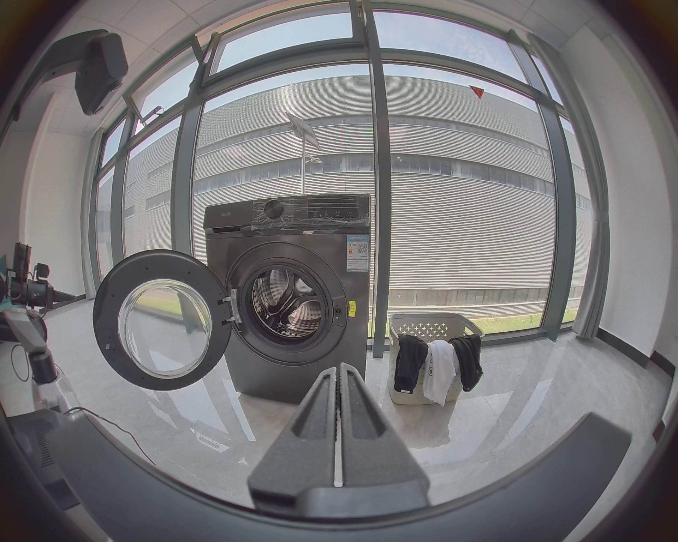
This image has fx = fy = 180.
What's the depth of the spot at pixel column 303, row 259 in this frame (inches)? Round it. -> around 22 in
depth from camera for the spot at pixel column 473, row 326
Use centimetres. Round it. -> around 68 cm
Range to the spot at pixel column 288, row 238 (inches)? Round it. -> around 22 in
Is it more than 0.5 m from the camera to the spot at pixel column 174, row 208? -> yes
